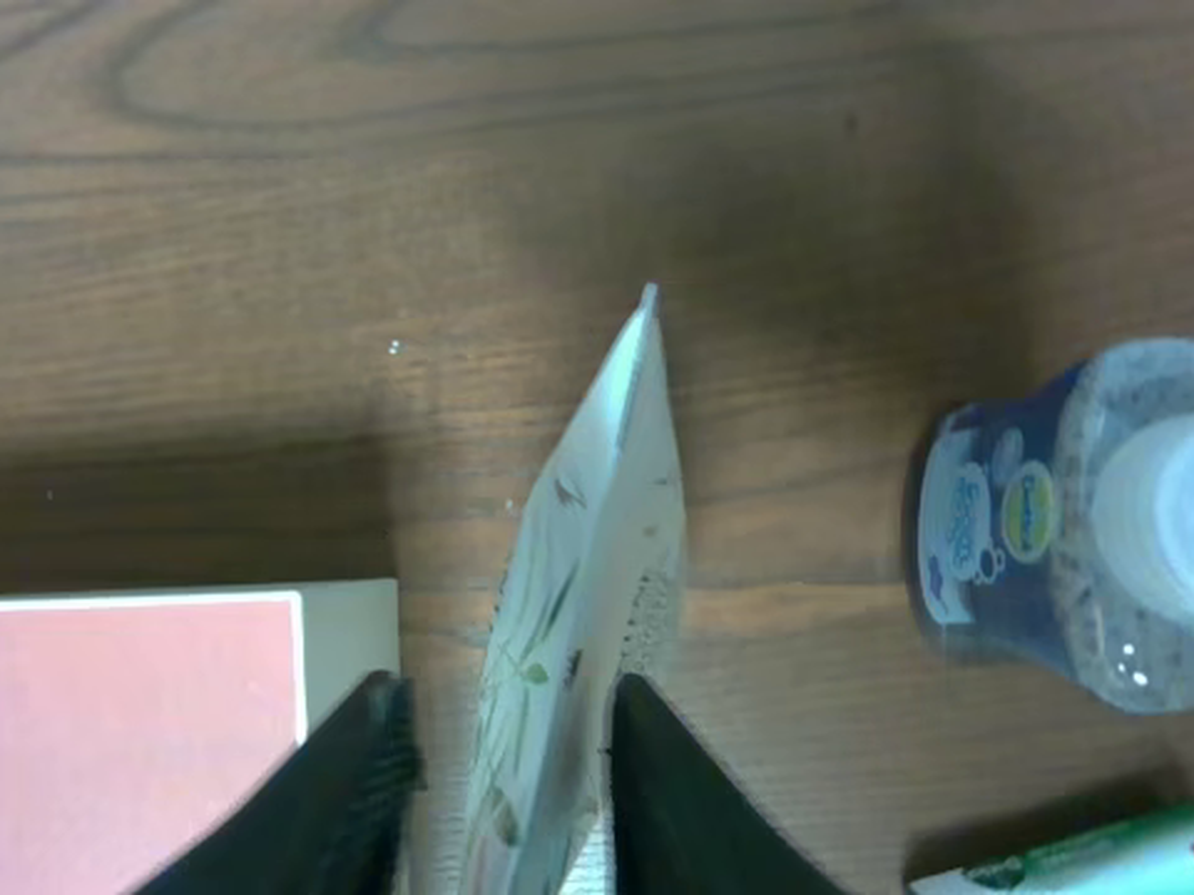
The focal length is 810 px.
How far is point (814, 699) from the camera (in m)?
0.26
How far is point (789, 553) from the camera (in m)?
0.27
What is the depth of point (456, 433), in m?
0.29
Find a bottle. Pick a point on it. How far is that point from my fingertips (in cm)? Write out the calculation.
Where the fingertips would meet: pixel (498, 740), depth: about 9.5 cm
Bottle: pixel (1108, 513), depth: about 15.9 cm
Ahead = object depth - fingertip depth = 15.9 - 9.5 = 6.4 cm
Right of the fingertips: about 12.1 cm
Down from the fingertips: about -2.1 cm
Straight-line distance = sqrt(ahead^2 + right^2 + down^2) = sqrt(6.4^2 + 12.1^2 + (-2.1)^2) = 13.8 cm
